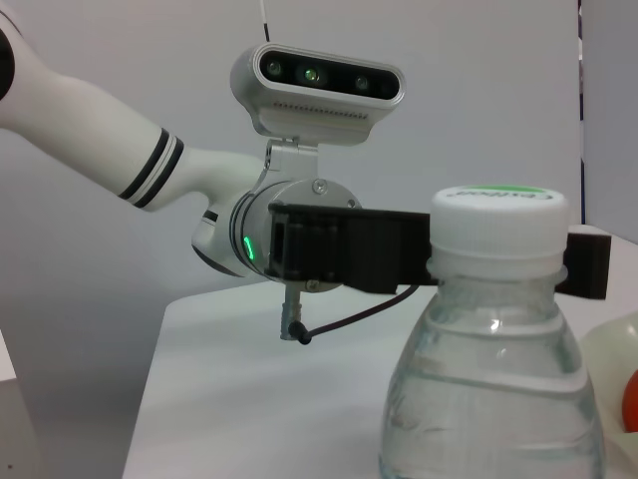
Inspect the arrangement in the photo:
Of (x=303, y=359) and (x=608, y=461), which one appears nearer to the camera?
(x=608, y=461)

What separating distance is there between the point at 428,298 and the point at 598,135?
0.335 m

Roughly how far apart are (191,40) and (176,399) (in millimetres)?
437

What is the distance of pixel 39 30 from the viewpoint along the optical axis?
71.2 cm

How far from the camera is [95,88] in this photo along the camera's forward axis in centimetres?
38.3

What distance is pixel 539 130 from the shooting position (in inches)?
32.53

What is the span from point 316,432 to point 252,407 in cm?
7.2

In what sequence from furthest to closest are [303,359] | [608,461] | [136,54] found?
[136,54] > [303,359] > [608,461]

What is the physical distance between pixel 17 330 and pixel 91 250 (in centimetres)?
14.4

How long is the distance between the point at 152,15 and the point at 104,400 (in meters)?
0.508

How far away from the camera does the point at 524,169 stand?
84.0cm

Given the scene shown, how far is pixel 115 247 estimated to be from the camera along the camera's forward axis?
77.5 centimetres

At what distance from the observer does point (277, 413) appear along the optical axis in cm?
50.5

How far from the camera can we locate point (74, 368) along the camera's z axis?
0.813 m

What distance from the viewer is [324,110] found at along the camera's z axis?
1.037 ft

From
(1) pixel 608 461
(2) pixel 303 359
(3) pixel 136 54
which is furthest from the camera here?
(3) pixel 136 54

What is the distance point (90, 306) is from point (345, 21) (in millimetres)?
491

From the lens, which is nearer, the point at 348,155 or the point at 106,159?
the point at 106,159

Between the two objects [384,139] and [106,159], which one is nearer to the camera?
[106,159]

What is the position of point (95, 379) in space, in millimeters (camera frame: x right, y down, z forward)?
(-311, 187, 821)

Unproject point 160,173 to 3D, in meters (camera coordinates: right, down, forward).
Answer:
(-0.106, -0.043, 0.388)

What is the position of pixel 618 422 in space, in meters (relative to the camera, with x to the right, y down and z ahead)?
(0.194, 0.120, 0.403)

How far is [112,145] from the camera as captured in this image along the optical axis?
1.233ft
